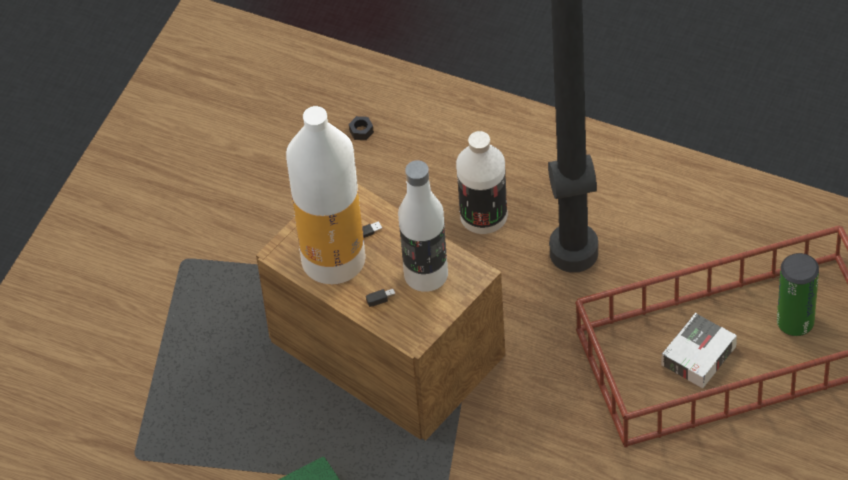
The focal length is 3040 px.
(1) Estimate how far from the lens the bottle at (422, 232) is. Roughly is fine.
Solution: 401 centimetres
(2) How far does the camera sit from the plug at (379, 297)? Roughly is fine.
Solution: 410 centimetres
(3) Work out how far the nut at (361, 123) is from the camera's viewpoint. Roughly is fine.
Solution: 454 centimetres
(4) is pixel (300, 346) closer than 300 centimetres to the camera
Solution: nope
